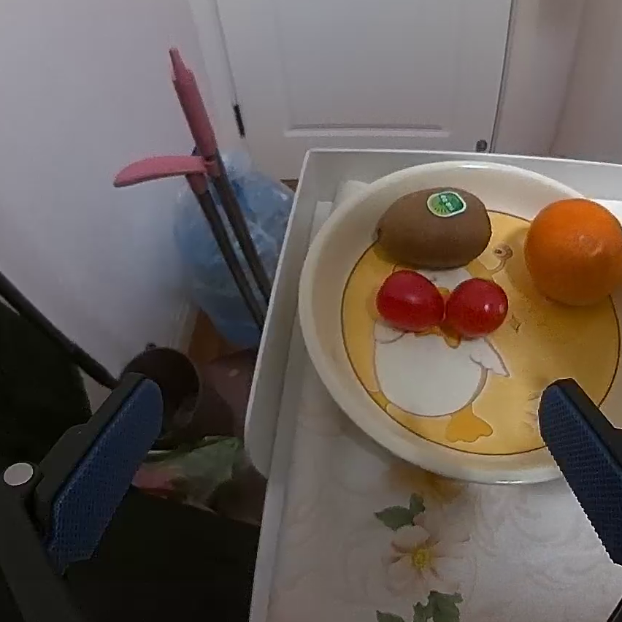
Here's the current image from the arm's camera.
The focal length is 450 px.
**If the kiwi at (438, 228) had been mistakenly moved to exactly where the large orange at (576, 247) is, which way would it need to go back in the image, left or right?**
Left

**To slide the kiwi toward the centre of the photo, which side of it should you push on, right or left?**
Right

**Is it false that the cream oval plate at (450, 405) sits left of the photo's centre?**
Yes

